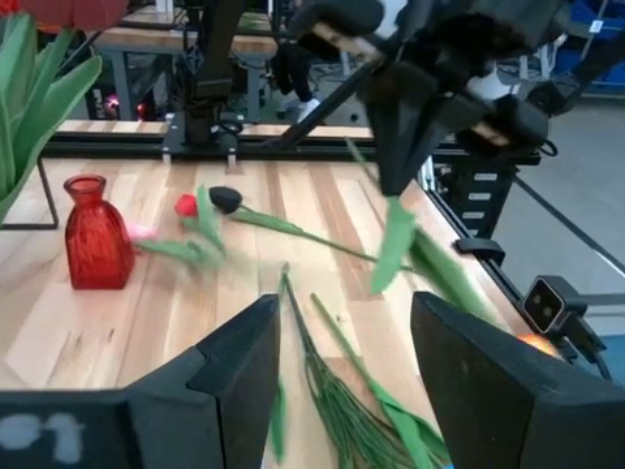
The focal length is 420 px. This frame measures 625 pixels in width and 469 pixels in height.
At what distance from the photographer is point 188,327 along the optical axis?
0.398 m

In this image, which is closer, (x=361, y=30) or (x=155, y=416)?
(x=155, y=416)

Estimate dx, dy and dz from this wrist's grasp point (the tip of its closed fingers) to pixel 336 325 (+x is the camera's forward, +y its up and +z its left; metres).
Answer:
(0.305, -0.069, -0.014)

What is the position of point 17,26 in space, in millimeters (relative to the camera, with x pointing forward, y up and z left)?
(164, 81, 115)

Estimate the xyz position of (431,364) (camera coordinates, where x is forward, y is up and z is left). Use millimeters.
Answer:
(92, -28, -26)

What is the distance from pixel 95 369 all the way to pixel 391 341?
26.3 centimetres

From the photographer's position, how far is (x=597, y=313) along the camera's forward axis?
1.782 metres

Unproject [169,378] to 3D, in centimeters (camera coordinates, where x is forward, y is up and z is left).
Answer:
(6.3, -2.2, 2.1)

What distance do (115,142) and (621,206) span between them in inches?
117.87

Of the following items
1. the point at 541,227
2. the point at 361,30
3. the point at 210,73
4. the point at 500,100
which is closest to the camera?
the point at 361,30

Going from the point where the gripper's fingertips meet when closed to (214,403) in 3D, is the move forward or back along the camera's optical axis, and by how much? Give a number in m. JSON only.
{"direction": "back", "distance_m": 0.054}

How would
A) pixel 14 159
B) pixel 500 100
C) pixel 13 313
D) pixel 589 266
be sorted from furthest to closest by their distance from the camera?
pixel 589 266
pixel 13 313
pixel 500 100
pixel 14 159

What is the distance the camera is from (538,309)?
42.1 cm

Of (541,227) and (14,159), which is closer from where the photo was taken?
(14,159)

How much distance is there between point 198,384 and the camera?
0.199ft

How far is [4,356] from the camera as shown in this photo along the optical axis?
352 mm

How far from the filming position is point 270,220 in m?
0.565

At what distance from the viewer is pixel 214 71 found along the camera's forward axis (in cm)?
62.5

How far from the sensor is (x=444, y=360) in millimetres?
85

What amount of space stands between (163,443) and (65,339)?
1.308 feet

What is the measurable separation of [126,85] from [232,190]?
62.20 inches

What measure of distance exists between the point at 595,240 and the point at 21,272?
8.517ft

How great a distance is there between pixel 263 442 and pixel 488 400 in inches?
1.76

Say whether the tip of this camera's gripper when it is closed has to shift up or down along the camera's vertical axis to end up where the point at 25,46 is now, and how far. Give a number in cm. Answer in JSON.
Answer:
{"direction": "up", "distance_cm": 9.4}

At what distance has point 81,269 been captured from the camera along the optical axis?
0.415 m

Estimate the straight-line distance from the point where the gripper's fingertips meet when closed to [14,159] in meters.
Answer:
0.160

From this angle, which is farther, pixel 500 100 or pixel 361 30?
pixel 500 100
